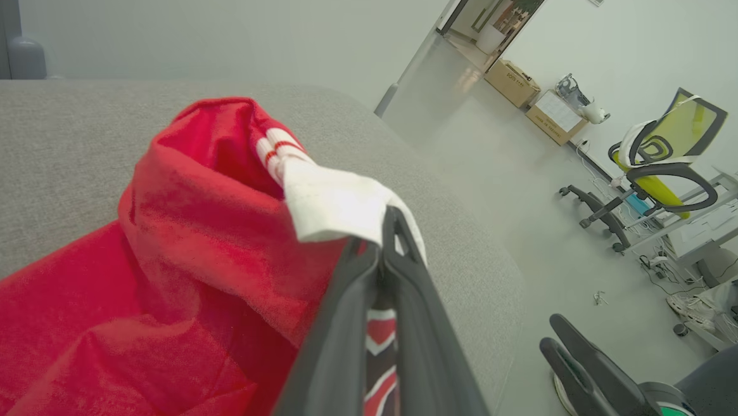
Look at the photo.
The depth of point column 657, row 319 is 1.672 m.
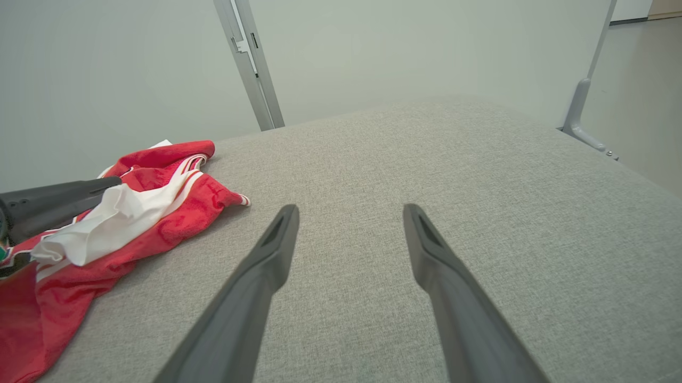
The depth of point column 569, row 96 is 0.815 m.
